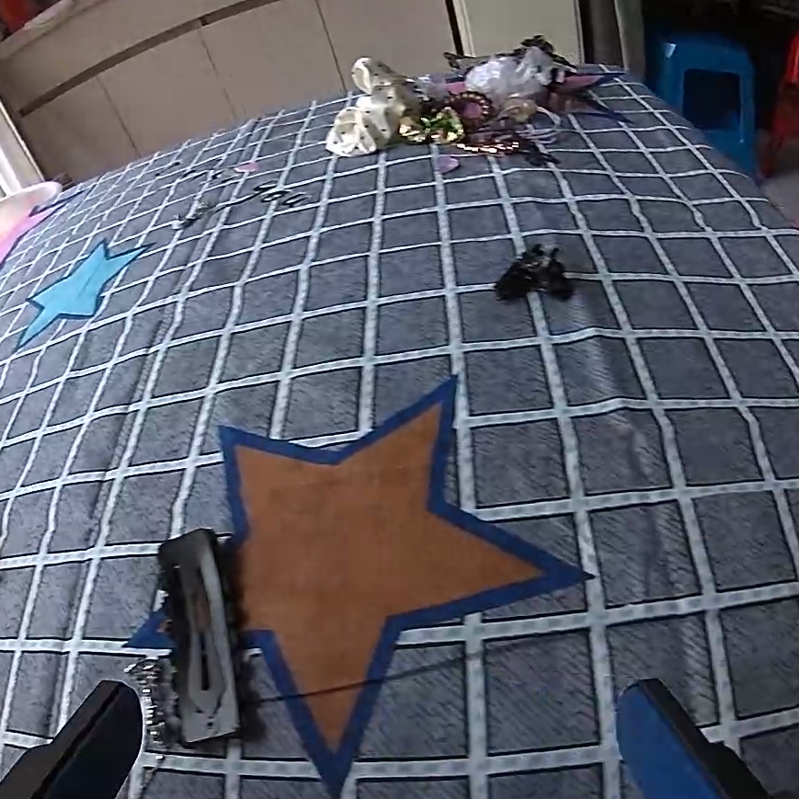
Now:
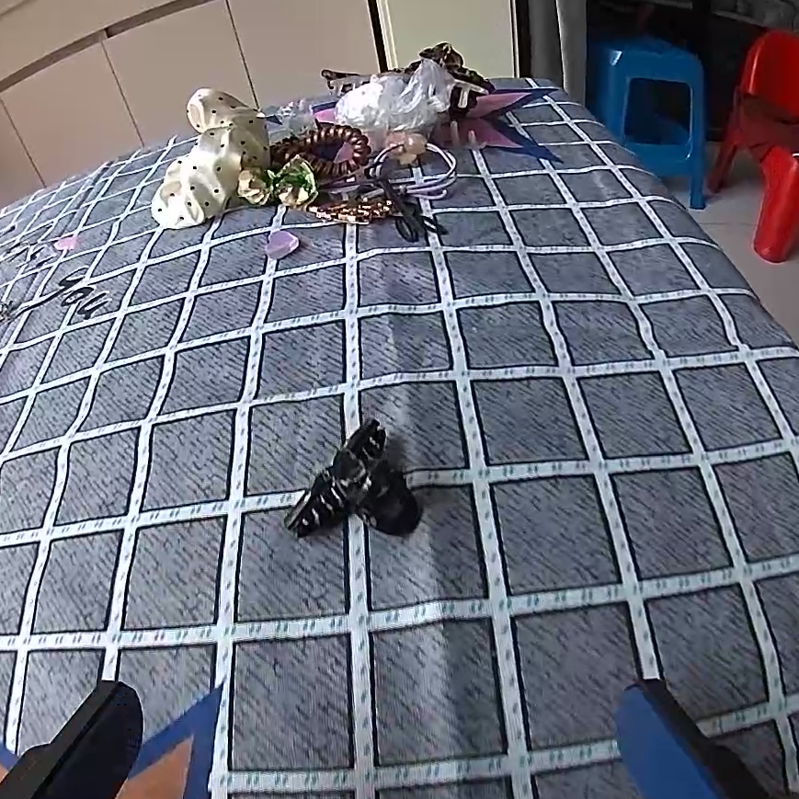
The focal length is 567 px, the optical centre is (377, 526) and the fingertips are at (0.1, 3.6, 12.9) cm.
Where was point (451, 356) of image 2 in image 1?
[577, 223]
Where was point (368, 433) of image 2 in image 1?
[537, 248]
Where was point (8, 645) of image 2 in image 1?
[270, 378]
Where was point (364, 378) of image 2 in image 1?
[524, 231]
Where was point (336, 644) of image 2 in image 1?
[532, 350]
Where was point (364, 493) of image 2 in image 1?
[544, 270]
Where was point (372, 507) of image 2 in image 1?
[547, 279]
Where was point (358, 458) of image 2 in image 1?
[534, 256]
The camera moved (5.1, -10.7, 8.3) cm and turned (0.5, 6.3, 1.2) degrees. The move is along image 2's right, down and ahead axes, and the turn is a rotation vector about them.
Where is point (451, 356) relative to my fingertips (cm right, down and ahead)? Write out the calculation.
In image 1: (577, 223)
Lens distortion: too large to triangulate
Depth by eye ≈ 20.0 cm
Right of the camera ≈ 2.7 cm
Down from the camera ≈ -6.2 cm
Offset = (right, down, depth) − fingertips = (2.7, -6.2, 20.0) − (0.1, 3.6, 12.9) = (2.6, -9.8, 7.1) cm
Between the fingers? no
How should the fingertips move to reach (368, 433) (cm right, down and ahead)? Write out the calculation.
In image 1: (537, 248)
Lens distortion: too large to triangulate
Depth by eye ≈ 17.2 cm
Right of the camera = (x − centre x) × depth ÷ focal length = (368 − 377) × 17.2 ÷ 567 = -0.3 cm
Down from the camera = (y − centre y) × depth ÷ focal length = (433 − 526) × 17.2 ÷ 567 = -2.8 cm
Offset = (right, down, depth) − fingertips = (-0.3, -2.8, 17.2) − (0.1, 3.6, 12.9) = (-0.4, -6.4, 4.3) cm
Between the fingers? no
